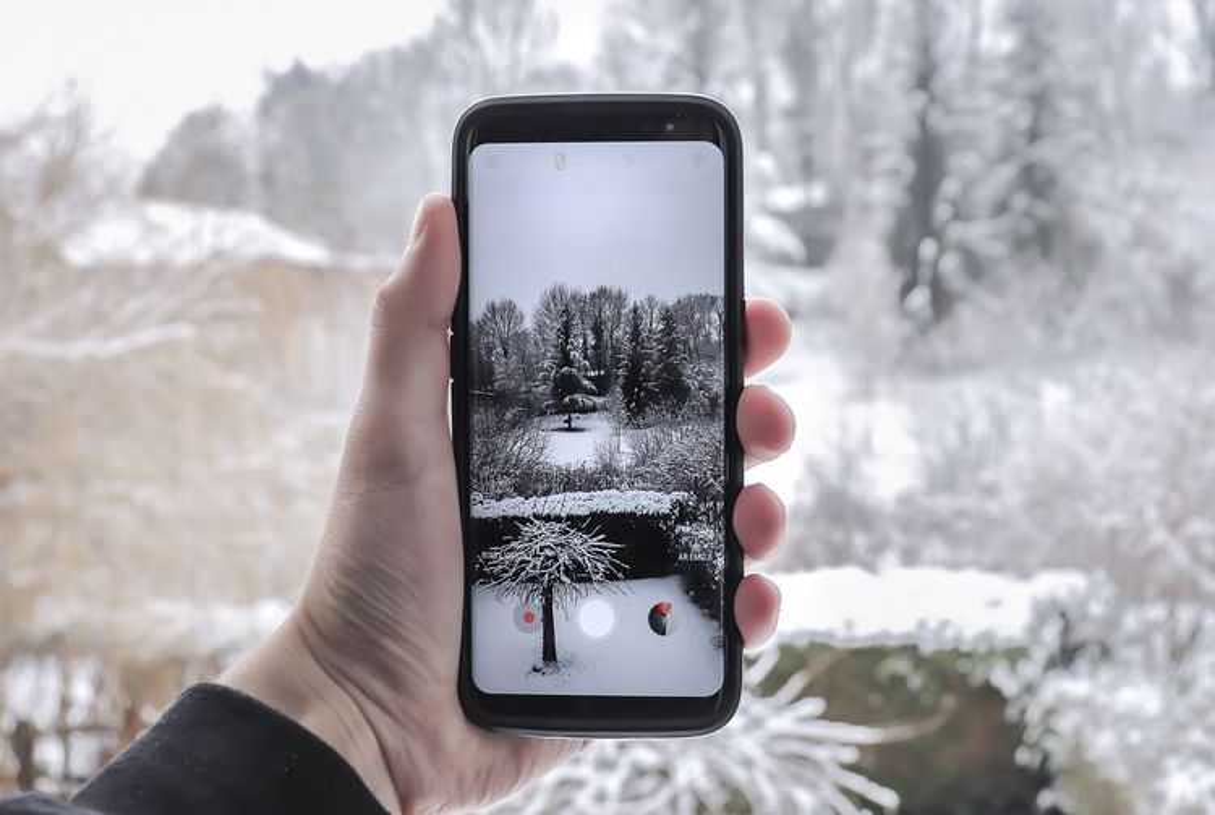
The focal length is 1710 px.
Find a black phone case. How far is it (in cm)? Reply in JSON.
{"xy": [606, 707], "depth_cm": 40.6}
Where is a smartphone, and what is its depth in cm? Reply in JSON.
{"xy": [598, 412], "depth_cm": 40.7}
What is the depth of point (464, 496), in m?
0.41
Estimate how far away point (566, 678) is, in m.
0.41
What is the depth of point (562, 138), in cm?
40.8
